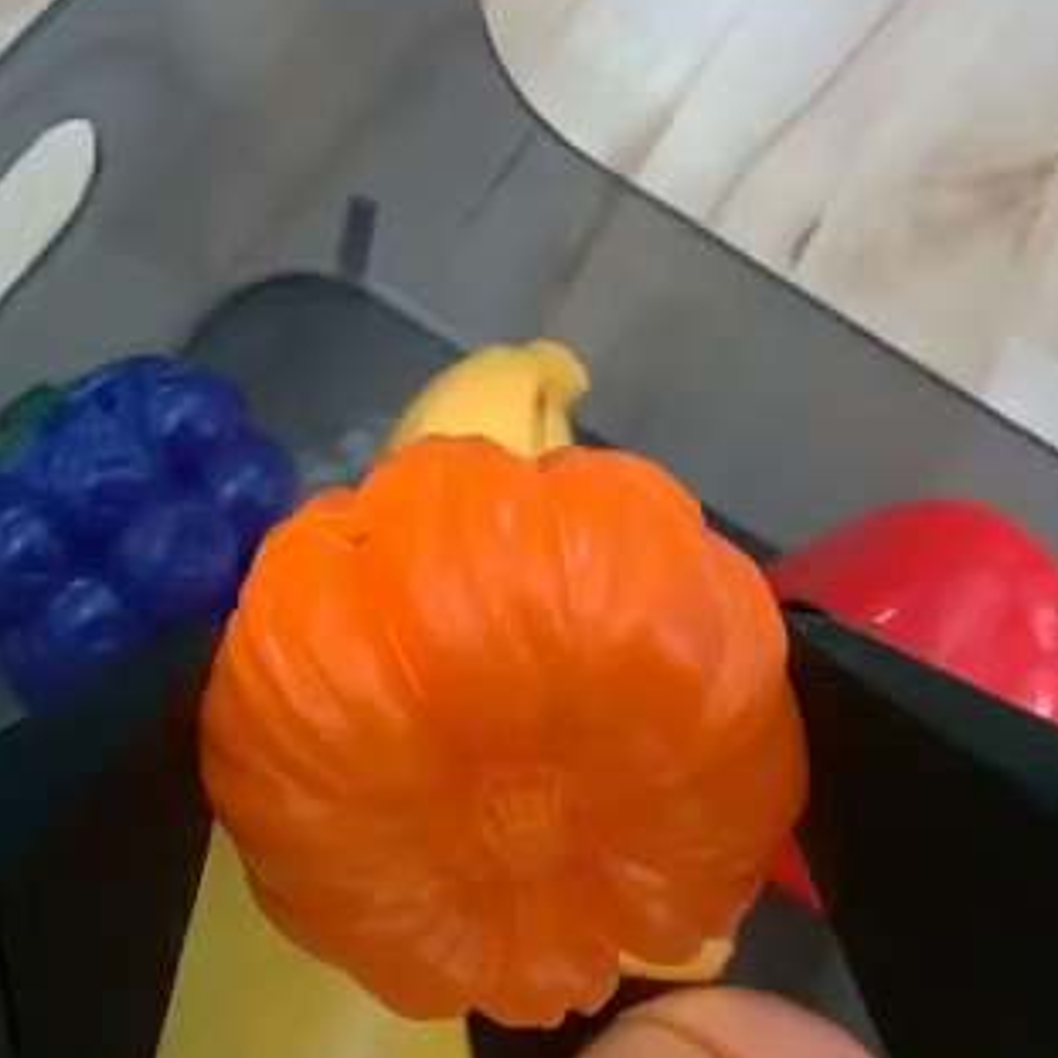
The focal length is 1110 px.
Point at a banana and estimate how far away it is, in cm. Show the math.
Location: (484, 389)
Edges: (413, 399), (580, 399)
Apparent span = 580 - 413 = 167 px
Actual span ~ 2.6 cm
Distance from the camera = focal length * actual span / apparent span = 1110 * 2.6 / 167 = 17.3 cm
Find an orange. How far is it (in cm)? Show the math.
Location: (501, 722)
Edges: (284, 930), (727, 538)
Apparent span = sqrt((727 - 284)**2 + (930 - 538)**2) = 592 px
Actual span ~ 4.6 cm
Distance from the camera = focal length * actual span / apparent span = 1110 * 4.6 / 592 = 8.6 cm
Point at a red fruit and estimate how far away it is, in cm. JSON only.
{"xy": [957, 614], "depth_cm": 13.7}
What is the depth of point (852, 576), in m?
0.14
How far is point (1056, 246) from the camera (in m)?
0.23
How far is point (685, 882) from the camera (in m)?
0.09
